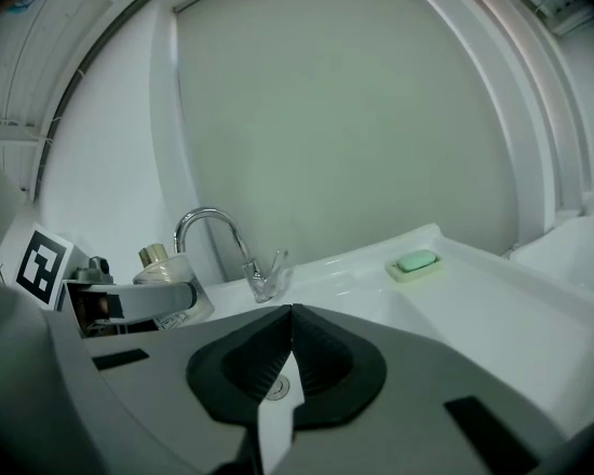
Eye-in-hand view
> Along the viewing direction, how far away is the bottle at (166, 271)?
13.5 centimetres.
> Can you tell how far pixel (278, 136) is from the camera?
50.6 centimetres.
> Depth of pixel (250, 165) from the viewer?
53.6 centimetres.
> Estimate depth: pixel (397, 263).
36.9 centimetres.
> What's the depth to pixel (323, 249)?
58.2 centimetres.
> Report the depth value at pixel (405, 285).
30.7 centimetres.
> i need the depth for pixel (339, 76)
43.6 centimetres.
